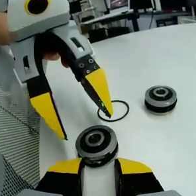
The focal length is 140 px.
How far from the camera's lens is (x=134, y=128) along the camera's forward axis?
0.509 feet

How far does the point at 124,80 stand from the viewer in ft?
0.818

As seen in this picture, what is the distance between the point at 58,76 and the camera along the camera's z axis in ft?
1.123

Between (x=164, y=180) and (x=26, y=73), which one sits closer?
(x=164, y=180)

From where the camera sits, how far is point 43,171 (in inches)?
5.11

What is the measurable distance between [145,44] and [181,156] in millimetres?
389

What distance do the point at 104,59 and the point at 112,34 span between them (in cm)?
244.1

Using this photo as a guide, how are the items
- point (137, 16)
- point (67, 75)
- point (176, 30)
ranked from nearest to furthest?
1. point (67, 75)
2. point (176, 30)
3. point (137, 16)

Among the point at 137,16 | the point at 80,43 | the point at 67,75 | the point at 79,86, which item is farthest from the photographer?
the point at 137,16

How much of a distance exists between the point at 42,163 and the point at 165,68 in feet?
0.865

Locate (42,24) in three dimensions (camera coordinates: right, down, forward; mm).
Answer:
(-64, -84, 136)

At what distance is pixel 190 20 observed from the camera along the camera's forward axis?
4.247ft

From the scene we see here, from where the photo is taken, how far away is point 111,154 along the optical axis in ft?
0.396

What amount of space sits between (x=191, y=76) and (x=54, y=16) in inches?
9.33

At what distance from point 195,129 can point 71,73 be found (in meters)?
0.293

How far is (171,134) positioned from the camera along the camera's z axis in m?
0.132

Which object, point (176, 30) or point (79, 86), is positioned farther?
point (176, 30)

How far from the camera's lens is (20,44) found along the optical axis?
0.138 meters

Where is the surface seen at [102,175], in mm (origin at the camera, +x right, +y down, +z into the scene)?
(4, 72, 115)

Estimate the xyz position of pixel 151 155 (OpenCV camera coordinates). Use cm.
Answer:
(5.1, 5.6, 12.0)

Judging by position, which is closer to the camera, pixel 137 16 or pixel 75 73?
pixel 75 73

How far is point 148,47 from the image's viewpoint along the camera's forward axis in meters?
0.383

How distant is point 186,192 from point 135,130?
0.090 m
